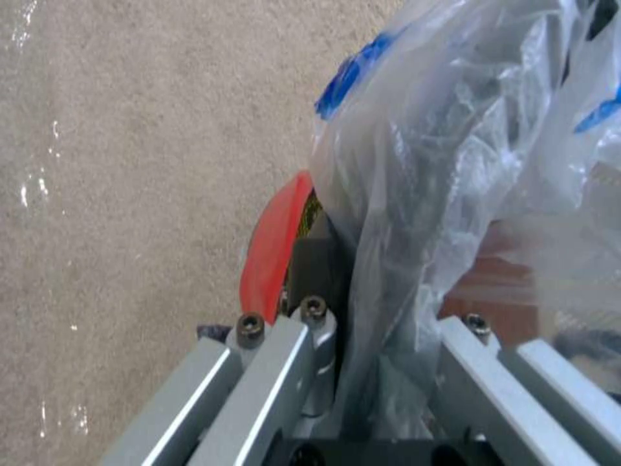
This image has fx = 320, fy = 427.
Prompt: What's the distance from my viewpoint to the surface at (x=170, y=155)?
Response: approx. 15.1 inches

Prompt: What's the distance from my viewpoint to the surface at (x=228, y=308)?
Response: approx. 15.2 inches

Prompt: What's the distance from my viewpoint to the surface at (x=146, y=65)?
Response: approx. 15.2 inches

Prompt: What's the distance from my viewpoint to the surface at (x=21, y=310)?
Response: approx. 13.0 inches

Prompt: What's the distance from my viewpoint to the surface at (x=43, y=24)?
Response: approx. 14.1 inches

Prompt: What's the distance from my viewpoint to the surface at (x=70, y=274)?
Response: approx. 13.6 inches

